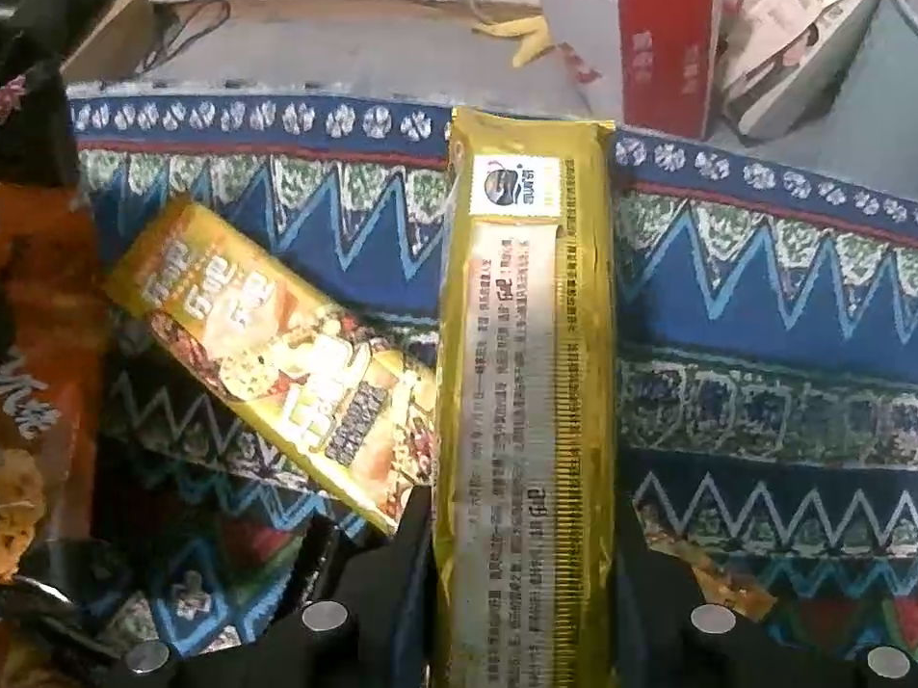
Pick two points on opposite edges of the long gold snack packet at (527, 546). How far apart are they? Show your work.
Actual size ~ 3.0 cm
Opposite edges: (433, 544), (613, 549)
Size in pixels = sqrt((613 - 433)**2 + (549 - 544)**2) = 180 px
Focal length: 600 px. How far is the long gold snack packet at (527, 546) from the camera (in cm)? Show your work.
Depth = focal length * actual size / size in pixels = 600 * 3.0 / 180 = 10.0 cm
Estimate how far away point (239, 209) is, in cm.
18.6
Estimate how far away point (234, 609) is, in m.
0.155
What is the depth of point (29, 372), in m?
0.118
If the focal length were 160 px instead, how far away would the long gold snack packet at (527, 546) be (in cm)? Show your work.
Depth = focal length * actual size / size in pixels = 160 * 3.0 / 180 = 2.7 cm
